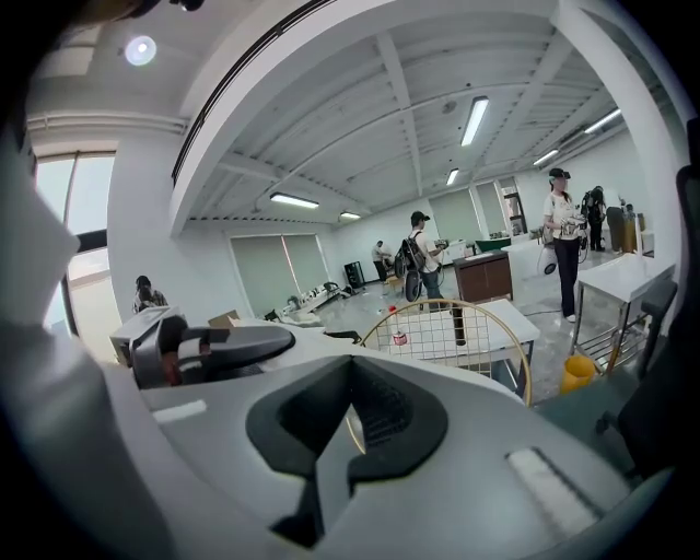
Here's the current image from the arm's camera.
Out of point 265,232 and point 280,135, closest to the camera is point 280,135.
Point 467,181 sits 419 centimeters from the camera.
Point 271,196 lies at roughly 230 centimeters from the camera.
In the real scene, point 352,159 and point 280,135 are separated by 137 centimeters, point to point.
For point 383,128 versus point 352,159, the deeper object is point 352,159.
